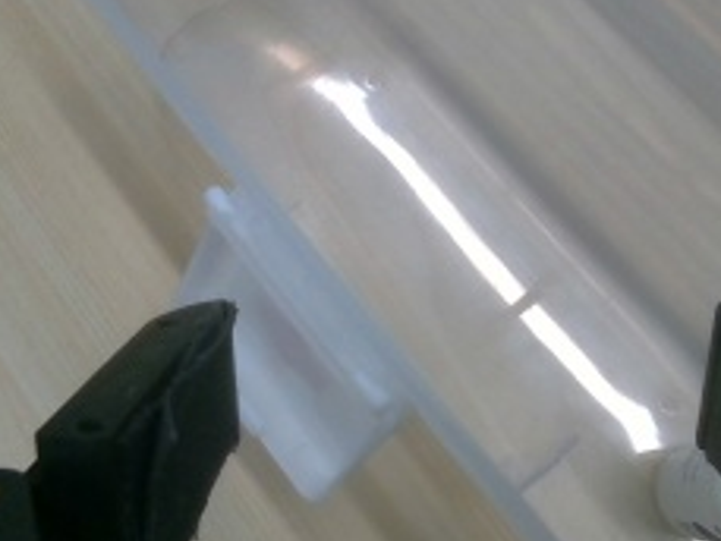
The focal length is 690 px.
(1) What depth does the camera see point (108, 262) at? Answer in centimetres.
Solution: Around 25.7 centimetres
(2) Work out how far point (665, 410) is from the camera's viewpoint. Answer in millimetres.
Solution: Around 229 millimetres
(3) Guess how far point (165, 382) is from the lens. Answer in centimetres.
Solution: Around 7.9 centimetres
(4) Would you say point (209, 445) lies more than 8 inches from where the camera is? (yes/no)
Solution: No
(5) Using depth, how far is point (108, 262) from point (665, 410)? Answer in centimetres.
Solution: Around 20.7 centimetres
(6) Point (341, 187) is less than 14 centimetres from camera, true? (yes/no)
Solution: No
